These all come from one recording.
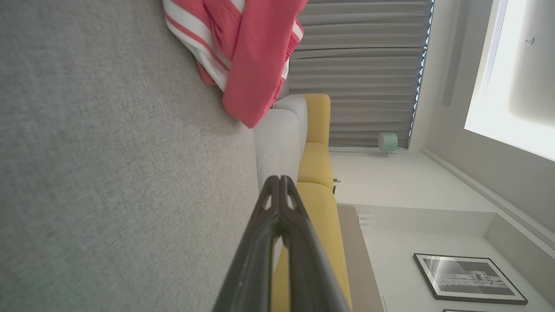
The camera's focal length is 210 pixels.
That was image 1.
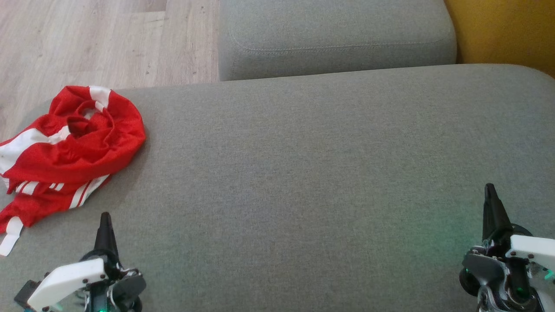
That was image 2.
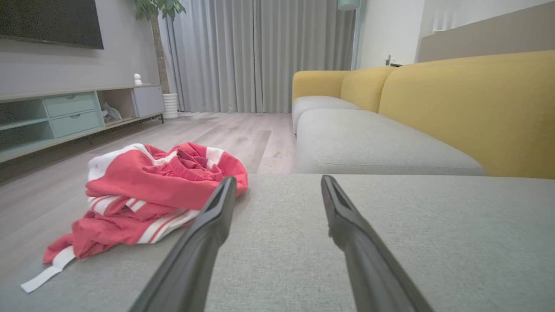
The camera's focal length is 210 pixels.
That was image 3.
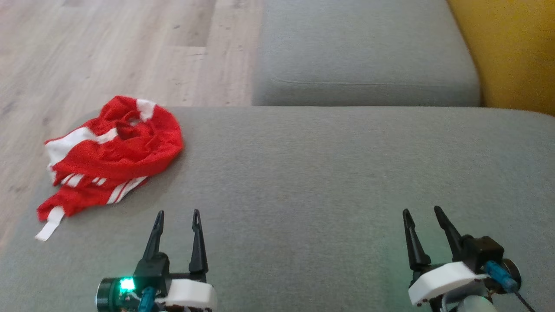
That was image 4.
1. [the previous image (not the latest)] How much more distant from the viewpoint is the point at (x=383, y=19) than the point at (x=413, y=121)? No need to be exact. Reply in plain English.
Measured from the camera, the point at (x=383, y=19) sits behind the point at (x=413, y=121) by 110 cm.
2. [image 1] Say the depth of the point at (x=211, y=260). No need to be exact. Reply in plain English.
From the lens, the point at (x=211, y=260) is about 23 cm away.
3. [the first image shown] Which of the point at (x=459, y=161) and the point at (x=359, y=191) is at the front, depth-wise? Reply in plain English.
Between the point at (x=359, y=191) and the point at (x=459, y=161), the nearer to the camera turns out to be the point at (x=359, y=191).
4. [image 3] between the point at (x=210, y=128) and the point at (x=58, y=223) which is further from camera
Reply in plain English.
Of the point at (x=210, y=128) and the point at (x=58, y=223), the more remote from the camera is the point at (x=210, y=128).
